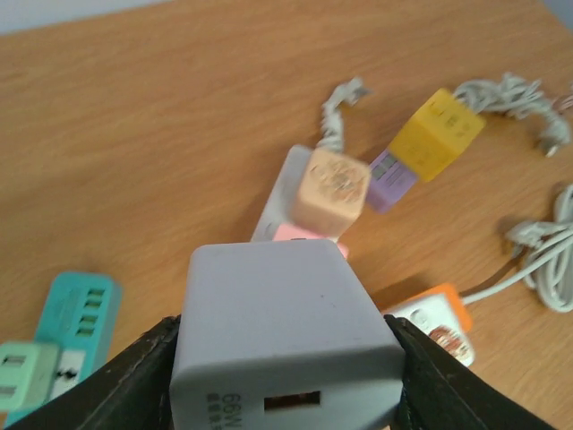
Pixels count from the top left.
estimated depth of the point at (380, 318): 81 mm
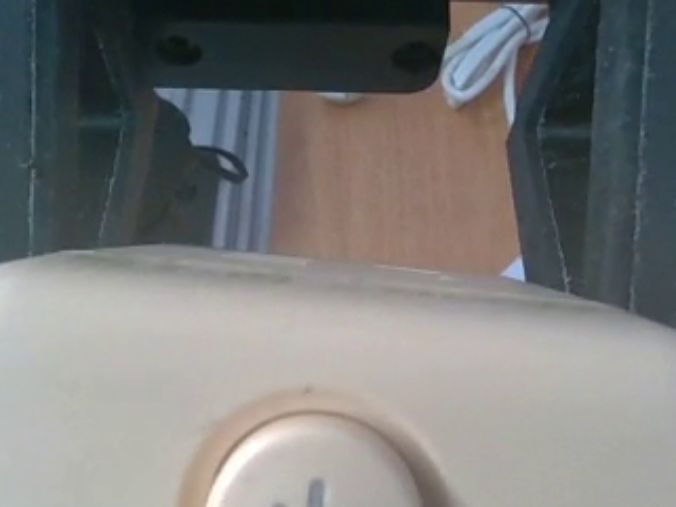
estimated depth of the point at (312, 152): 630 mm
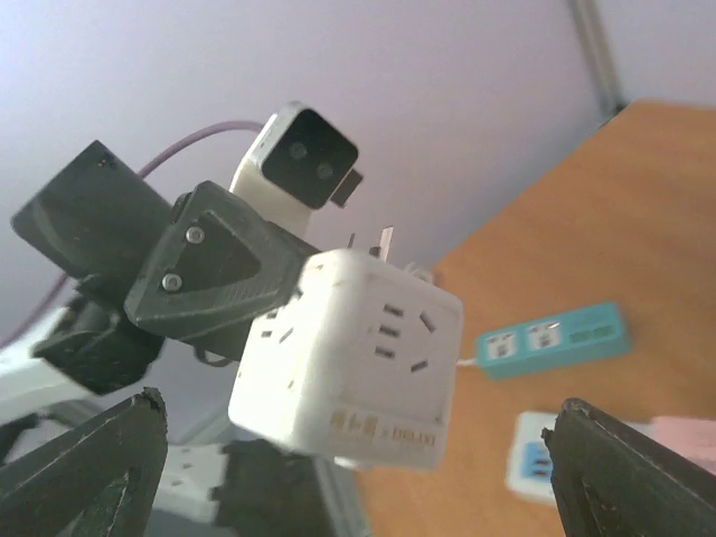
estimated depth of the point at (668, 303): 463 mm
